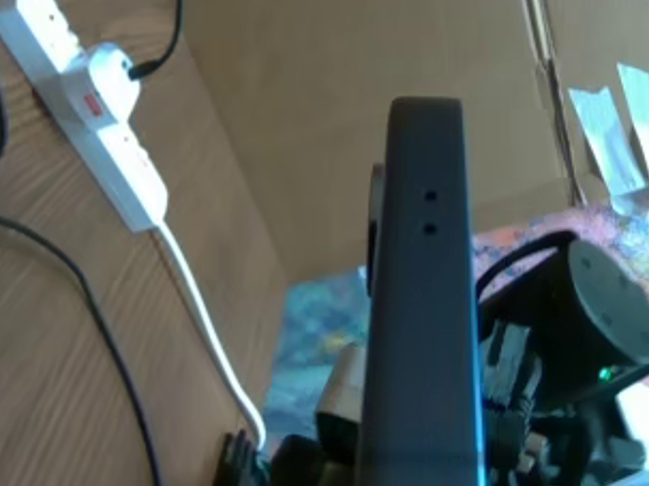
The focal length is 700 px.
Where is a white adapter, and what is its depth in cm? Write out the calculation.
Position in the image: (86, 90)
Opposite edges: (58, 125), (127, 78)
Size in pixels = sqrt((127 - 58)^2 + (125 - 78)^2) = 83 px
Physical size: about 6.3 cm
Distance = focal length * physical size / size in pixels = 700 * 6.3 / 83 = 53.1 cm
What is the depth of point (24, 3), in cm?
48.4
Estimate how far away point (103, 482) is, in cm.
46.2
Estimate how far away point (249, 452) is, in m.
0.664
